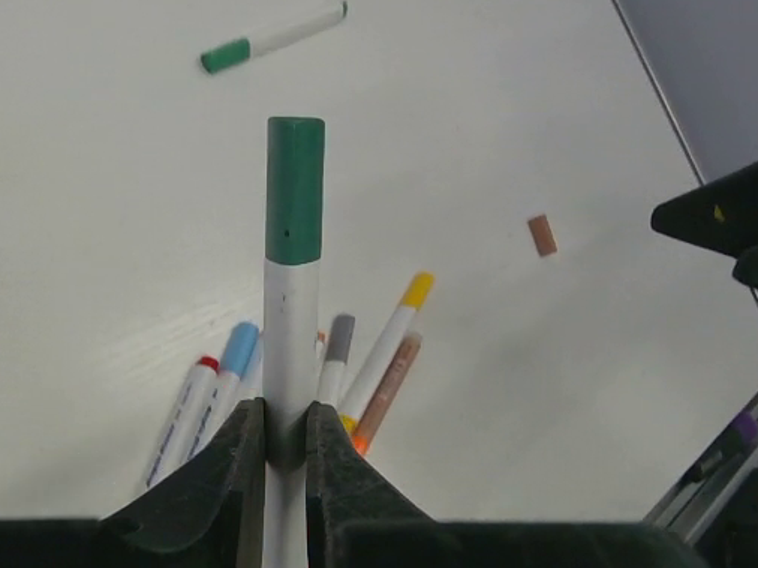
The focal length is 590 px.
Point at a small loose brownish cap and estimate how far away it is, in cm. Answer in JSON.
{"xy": [543, 234], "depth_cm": 44.6}
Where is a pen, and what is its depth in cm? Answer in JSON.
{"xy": [291, 340], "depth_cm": 13.3}
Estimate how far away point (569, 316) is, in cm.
45.2
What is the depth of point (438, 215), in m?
0.409
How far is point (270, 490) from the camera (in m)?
0.147
